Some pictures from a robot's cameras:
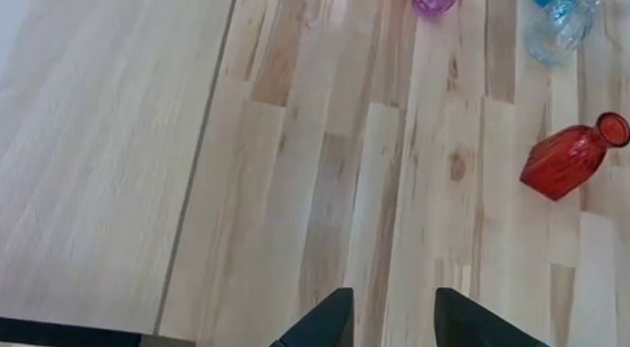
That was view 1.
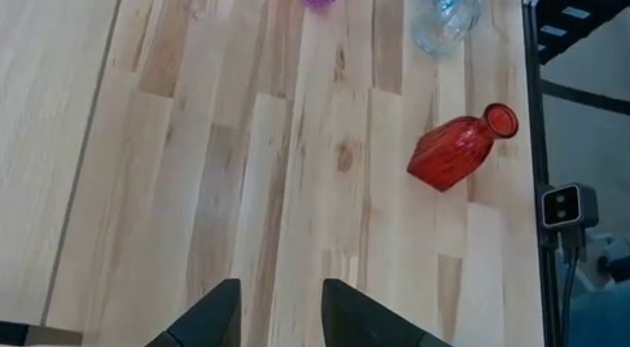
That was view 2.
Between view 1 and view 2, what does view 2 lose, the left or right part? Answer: Left
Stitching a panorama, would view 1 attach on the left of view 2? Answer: Yes
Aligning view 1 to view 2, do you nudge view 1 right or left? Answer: Left
